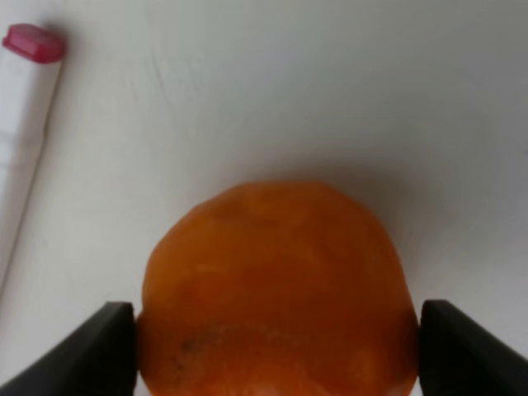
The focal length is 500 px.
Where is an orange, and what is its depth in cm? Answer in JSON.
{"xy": [272, 289], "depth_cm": 10.5}
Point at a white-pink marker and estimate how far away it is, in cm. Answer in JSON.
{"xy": [21, 124], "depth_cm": 14.3}
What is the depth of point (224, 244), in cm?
11.0
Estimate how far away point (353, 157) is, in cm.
14.4
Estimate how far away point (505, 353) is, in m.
0.091
